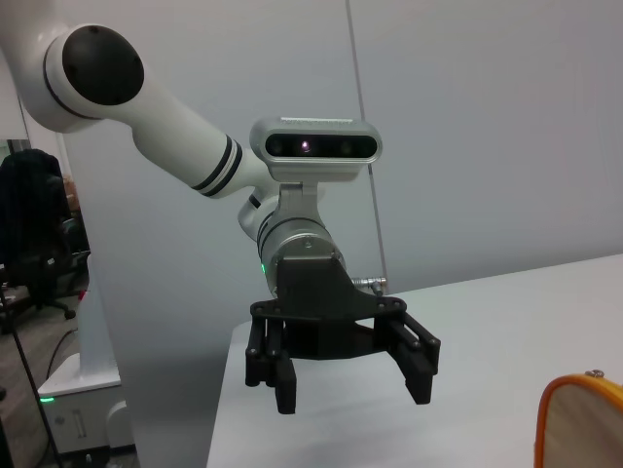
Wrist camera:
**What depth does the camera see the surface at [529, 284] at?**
823 mm.

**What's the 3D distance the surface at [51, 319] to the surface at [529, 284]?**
3046 mm.

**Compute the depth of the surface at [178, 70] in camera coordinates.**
811 mm.

